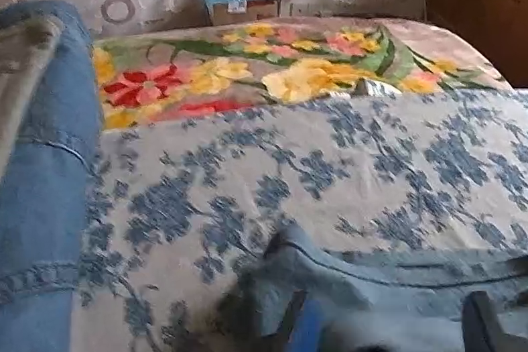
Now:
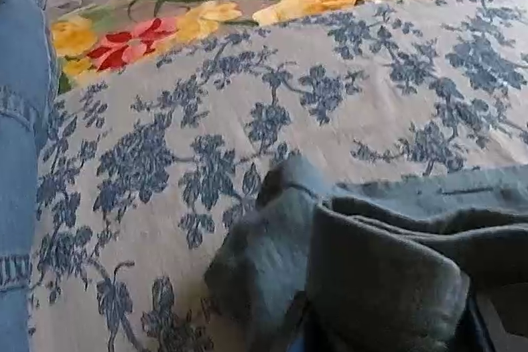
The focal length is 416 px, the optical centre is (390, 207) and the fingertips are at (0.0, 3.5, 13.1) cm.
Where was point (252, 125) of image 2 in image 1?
[259, 193]
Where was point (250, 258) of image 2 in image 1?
[255, 294]
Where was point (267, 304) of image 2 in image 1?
[265, 327]
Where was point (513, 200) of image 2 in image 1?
[458, 275]
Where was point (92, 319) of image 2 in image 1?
[118, 324]
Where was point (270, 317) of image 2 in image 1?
[266, 334]
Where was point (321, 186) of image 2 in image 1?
[311, 248]
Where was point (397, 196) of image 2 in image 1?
[367, 264]
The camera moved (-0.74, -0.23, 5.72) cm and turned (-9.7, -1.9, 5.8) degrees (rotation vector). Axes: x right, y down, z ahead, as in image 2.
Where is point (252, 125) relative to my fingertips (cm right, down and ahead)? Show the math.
Same point in image 1: (259, 193)
Lens distortion: too large to triangulate
Estimated depth ≈ 21.3 cm
Right of the camera ≈ -7.5 cm
Down from the camera ≈ -4.4 cm
Offset = (right, down, depth) - fingertips = (-7.5, -4.4, 21.3) - (0.0, 3.5, 13.1) = (-7.5, -7.9, 8.2) cm
Is that point where the fingertips would close? no
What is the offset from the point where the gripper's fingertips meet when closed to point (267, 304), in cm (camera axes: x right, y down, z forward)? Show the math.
Same point in image 1: (265, 327)
Lens distortion: too large to triangulate
Estimated depth ≈ 12.0 cm
Right of the camera ≈ -3.7 cm
Down from the camera ≈ 3.0 cm
Offset = (right, down, depth) - fingertips = (-3.7, 3.0, 12.0) - (0.0, 3.5, 13.1) = (-3.7, -0.5, -1.1) cm
Is that point where the fingertips would close? maybe
